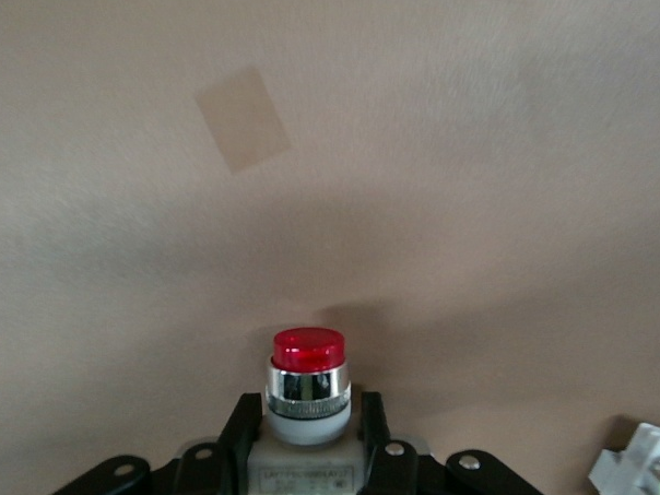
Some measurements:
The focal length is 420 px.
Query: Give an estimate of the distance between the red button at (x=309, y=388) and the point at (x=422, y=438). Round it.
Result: 6cm
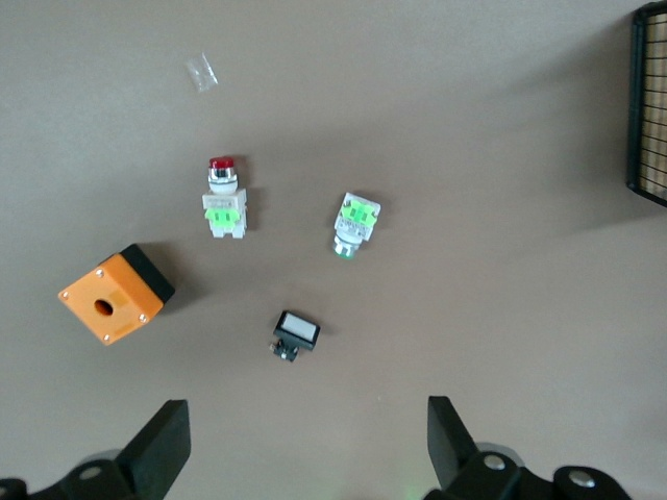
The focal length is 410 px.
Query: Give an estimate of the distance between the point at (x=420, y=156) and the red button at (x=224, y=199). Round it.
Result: 20cm
